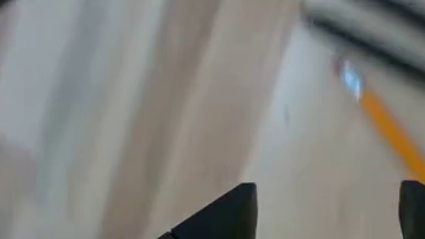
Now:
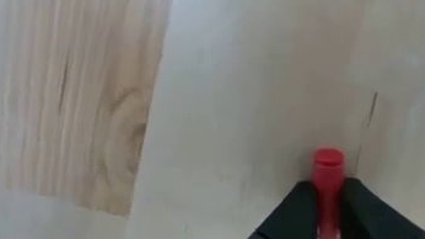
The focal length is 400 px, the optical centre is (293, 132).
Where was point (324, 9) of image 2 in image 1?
[301, 164]
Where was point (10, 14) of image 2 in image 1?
[178, 156]
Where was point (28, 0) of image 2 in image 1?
[187, 151]
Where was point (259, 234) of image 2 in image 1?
on the gripper
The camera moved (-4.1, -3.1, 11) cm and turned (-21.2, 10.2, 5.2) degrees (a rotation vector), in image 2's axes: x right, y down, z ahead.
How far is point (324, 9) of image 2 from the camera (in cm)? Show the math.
Same point in image 1: (301, 164)
Lens distortion: small
Without the rotation = (301, 164) rotated by (21.2, -10.2, -5.2) degrees = (223, 14)
Disparity in x = 223 - 324 = -101 px
Pixels from centre = 223 - 293 = -70 px
Depth = (focal length * move right - pixels from centre * move ahead) / disparity = (400 * (-4.1) - (-70) * 11) / (-101) = (-1640 - (-770)) / (-101) = -870 / (-101) = 8.6 cm
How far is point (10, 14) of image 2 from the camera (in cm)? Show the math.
Same point in image 1: (178, 156)
Lens distortion: too large to triangulate
Depth by eye ~ 8.8 cm
